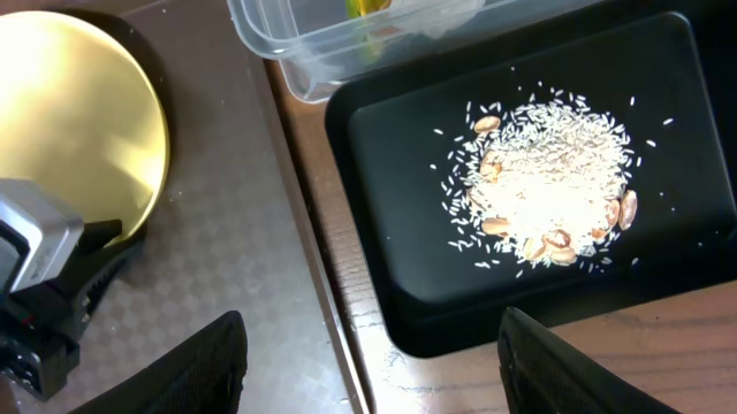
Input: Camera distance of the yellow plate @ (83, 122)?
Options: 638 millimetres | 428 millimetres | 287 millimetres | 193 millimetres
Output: 287 millimetres
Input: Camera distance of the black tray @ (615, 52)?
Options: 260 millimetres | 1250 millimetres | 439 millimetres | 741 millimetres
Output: 260 millimetres
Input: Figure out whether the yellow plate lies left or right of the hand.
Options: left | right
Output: left
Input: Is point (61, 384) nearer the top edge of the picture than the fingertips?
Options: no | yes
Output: no
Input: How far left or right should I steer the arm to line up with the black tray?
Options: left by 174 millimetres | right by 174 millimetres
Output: right by 174 millimetres
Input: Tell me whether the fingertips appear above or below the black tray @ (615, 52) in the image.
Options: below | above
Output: below
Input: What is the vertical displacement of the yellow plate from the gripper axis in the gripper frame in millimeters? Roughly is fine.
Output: Up by 11 millimetres.
